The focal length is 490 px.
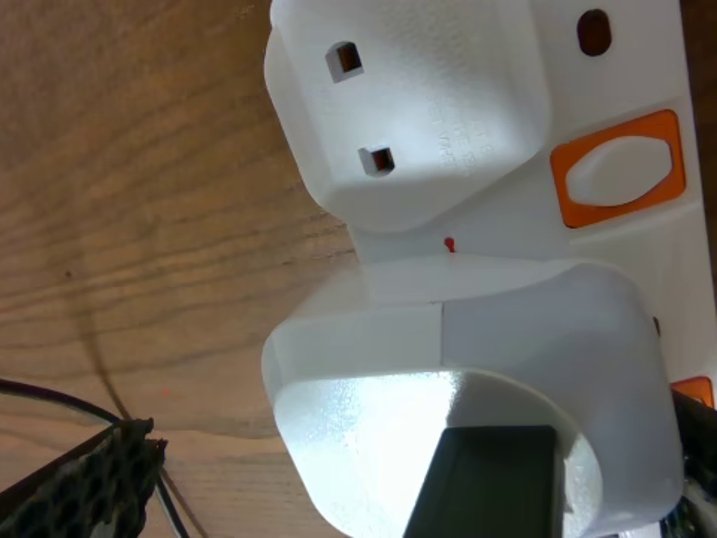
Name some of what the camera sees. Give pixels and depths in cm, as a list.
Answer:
- orange-framed button (622, 165): 8.1 cm
- white plug block (499, 344): 6.8 cm

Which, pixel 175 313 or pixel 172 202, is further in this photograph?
pixel 175 313

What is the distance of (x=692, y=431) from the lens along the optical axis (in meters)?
0.075

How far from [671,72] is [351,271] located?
0.067m

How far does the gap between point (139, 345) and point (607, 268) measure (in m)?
0.170

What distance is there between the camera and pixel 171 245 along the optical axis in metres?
0.161

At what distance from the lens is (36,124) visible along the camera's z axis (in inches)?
6.27

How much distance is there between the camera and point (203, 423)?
19.5cm

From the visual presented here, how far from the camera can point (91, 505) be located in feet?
0.246

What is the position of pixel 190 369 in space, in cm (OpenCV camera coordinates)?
(-6.3, 3.8, 18.4)

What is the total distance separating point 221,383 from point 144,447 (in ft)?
0.294

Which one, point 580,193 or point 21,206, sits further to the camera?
point 21,206

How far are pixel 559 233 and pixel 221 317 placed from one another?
0.117 m

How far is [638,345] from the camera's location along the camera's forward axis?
0.217 feet

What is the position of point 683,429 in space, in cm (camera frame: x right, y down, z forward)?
(5.2, 2.6, 7.5)

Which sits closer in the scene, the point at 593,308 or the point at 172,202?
the point at 593,308

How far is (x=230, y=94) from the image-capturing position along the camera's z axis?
0.426ft

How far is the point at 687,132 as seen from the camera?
0.079 metres
